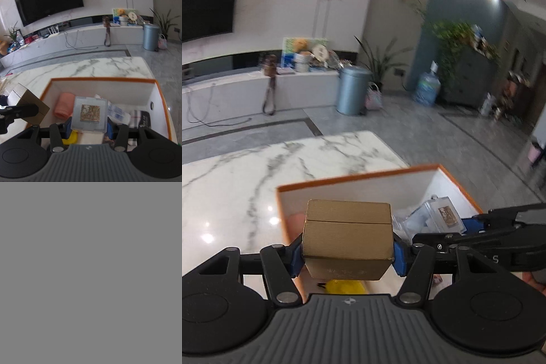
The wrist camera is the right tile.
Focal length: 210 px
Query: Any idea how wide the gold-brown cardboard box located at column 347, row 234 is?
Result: 0.056 meters
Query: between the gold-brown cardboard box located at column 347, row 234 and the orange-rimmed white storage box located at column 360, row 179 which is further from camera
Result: The orange-rimmed white storage box
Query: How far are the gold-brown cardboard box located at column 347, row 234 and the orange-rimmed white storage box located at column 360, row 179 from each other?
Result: 0.189 meters
